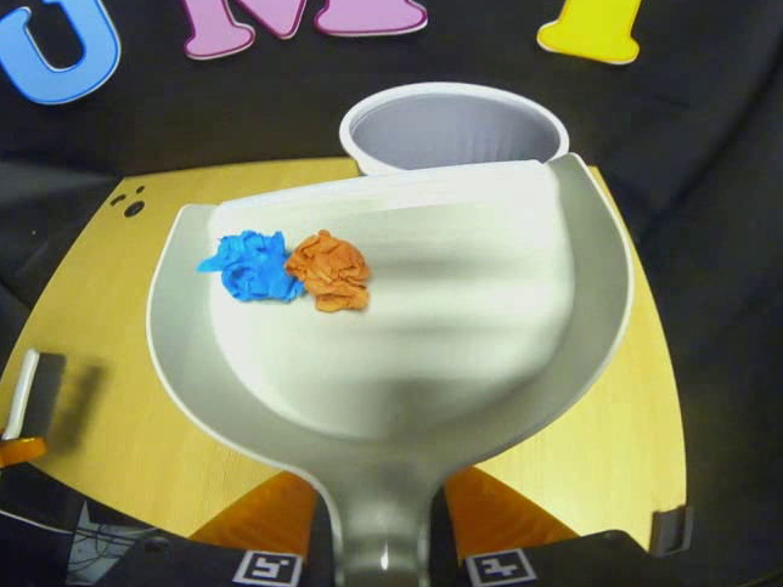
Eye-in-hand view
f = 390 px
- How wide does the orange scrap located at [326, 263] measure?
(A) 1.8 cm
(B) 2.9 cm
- B
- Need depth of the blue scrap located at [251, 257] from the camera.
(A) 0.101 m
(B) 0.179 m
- B
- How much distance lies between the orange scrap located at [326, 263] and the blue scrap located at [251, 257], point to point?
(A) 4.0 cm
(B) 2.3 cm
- A
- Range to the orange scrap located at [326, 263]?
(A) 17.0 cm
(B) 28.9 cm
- A
